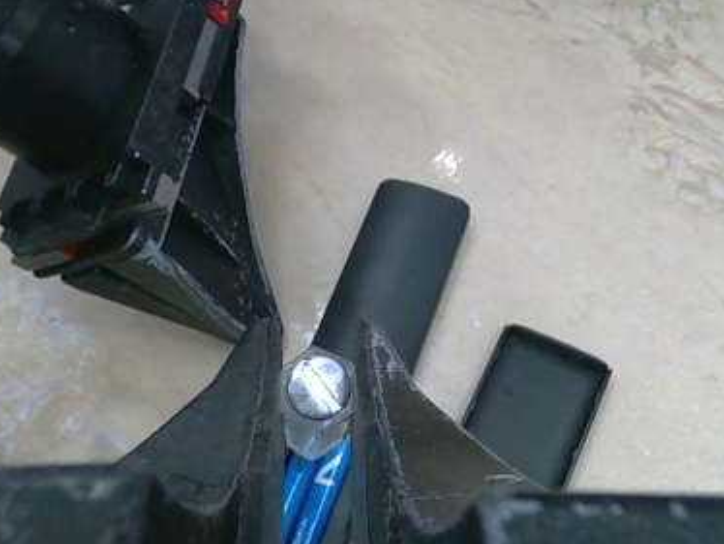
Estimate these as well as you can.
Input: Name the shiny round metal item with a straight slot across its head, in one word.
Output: Screw
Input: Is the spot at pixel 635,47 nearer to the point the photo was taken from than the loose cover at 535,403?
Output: No.
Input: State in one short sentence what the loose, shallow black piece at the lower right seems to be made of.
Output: It seems to be made of black plastic.
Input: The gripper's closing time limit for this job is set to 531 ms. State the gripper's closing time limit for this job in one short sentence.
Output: The gripper's closing time limit is 531 ms.
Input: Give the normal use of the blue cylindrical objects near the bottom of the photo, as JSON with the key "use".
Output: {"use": "supplying electrical power to a device"}
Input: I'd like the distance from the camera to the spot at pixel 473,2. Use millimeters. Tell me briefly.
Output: Close to 358 millimeters.
